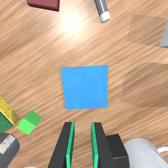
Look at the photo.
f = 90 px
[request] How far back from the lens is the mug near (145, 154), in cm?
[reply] Its depth is about 19.6 cm.
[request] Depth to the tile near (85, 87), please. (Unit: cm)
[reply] I'd say 19.1 cm.
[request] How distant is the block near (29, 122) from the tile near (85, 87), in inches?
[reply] Estimated: 5.2 in.
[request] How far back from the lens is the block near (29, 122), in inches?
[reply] Close to 7.2 in.
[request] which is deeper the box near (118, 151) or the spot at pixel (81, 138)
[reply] It's the spot at pixel (81, 138).
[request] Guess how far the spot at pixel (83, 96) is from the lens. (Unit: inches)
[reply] The depth is 7.8 in.
